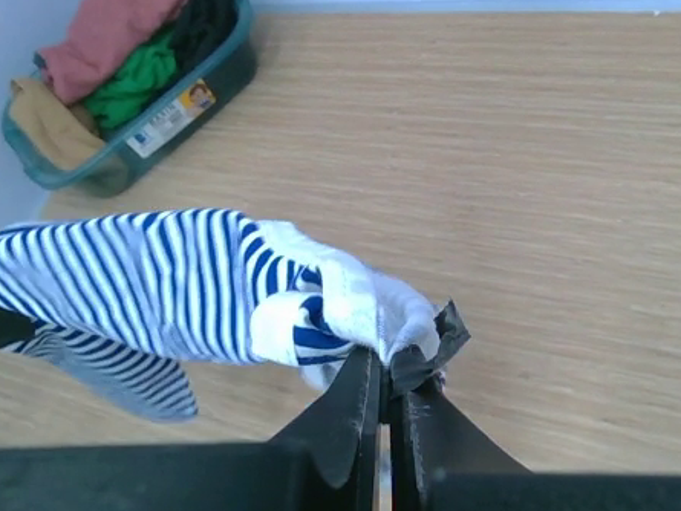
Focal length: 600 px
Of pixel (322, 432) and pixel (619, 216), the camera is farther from pixel (619, 216).
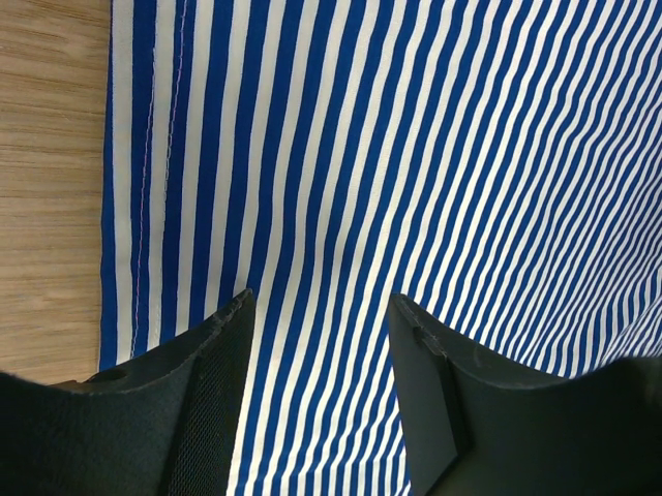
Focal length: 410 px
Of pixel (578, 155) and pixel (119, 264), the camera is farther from pixel (578, 155).
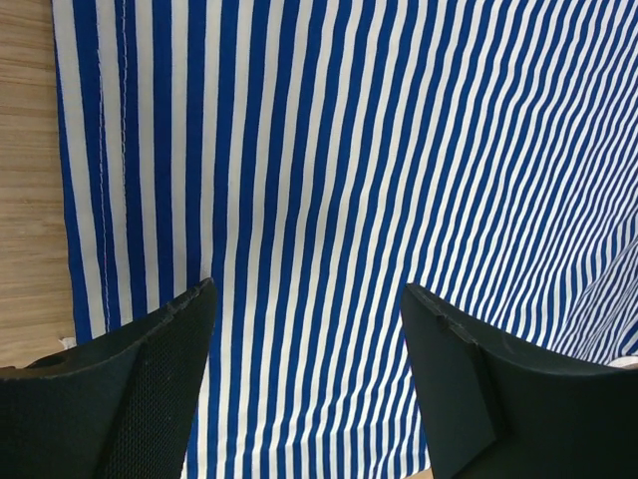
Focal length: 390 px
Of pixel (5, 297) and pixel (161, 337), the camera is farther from pixel (5, 297).
